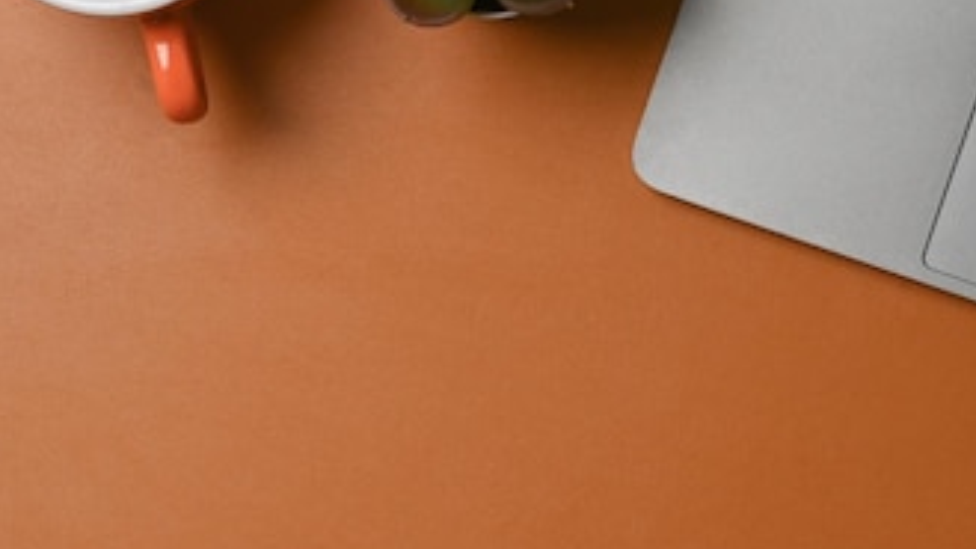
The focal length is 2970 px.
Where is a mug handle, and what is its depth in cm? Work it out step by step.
Pixel: (173, 63)
Endpoints: (161, 13), (188, 120)
Span in the image = √((188 − 161)² + (120 − 13)²) = 110 px
Physical span ≈ 2.9 cm
Distance = focal length × physical span ÷ span in the image = 2970 × 2.9 ÷ 110 = 78.3 cm
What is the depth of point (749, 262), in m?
0.840
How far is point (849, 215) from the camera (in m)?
0.819
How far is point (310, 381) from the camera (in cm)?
84.5
